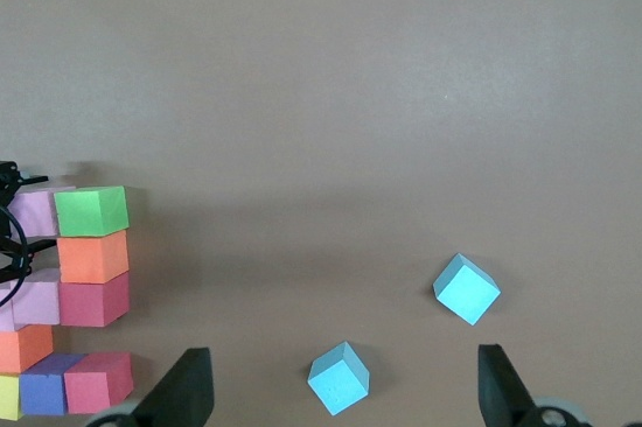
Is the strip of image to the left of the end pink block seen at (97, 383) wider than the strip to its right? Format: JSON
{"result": "no"}
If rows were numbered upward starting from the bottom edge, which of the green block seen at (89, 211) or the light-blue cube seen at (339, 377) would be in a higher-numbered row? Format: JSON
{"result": "the green block"}
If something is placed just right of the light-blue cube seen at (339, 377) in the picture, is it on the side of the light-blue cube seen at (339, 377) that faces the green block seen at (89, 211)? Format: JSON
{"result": "no"}
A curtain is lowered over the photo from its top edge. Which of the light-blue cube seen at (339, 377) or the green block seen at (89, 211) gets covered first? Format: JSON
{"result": "the green block"}
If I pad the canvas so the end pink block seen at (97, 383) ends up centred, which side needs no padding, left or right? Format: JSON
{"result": "right"}
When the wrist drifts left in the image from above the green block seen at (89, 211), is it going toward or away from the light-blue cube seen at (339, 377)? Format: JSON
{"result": "away from"}
